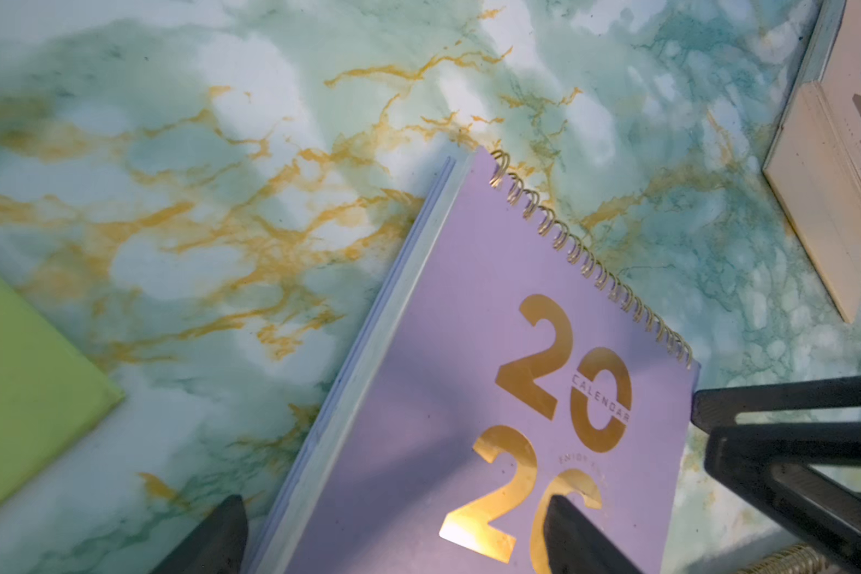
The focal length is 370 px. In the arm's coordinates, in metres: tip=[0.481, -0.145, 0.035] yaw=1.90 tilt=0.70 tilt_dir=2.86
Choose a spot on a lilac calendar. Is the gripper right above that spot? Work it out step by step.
Lilac calendar: at (440, 453)
Where the gripper would land: (376, 504)
Error right in the image ≈ 0.021 m
Error up in the image ≈ 0.011 m
Image right, in the arm's axes = (cos(yaw), sin(yaw)) = (cos(1.90), sin(1.90)) = (-0.323, 0.946)
Image up, in the arm's axes = (-sin(yaw), cos(yaw)) = (-0.946, -0.323)
Move = error right * image right + error up * image up = 0.021 * (-0.323, 0.946) + 0.011 * (-0.946, -0.323) = (-0.017, 0.016) m
New position = tip + move = (0.481, -0.145) + (-0.017, 0.016) = (0.464, -0.129) m
Distance to move = sqrt((-0.017)^2 + 0.016^2) = 0.023 m
Lined up (within 0.02 m)? 0.023 >= 0.02, so no
